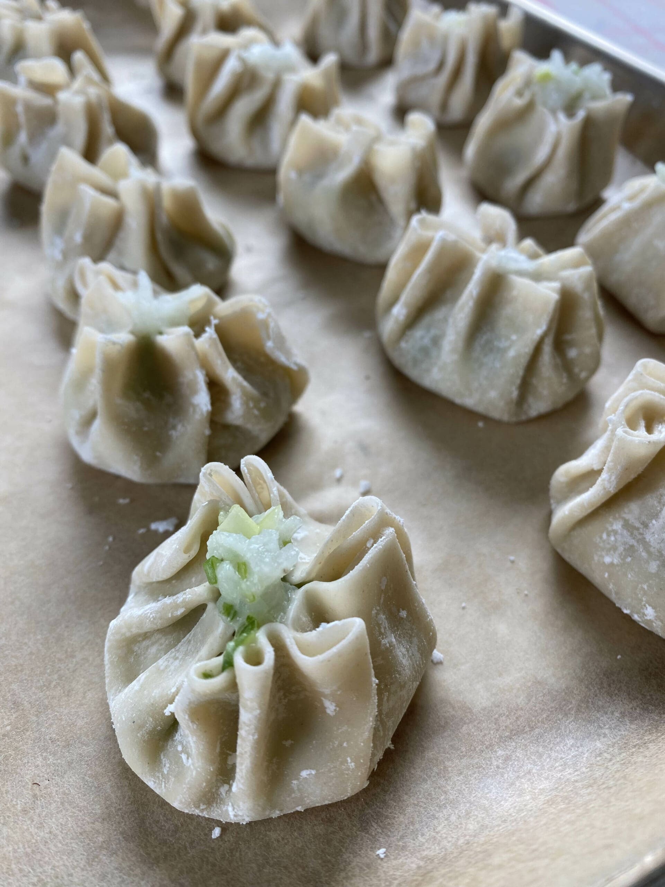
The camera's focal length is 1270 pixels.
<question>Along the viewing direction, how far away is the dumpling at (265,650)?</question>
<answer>16.2cm</answer>
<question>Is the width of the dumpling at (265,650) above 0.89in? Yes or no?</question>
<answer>yes</answer>
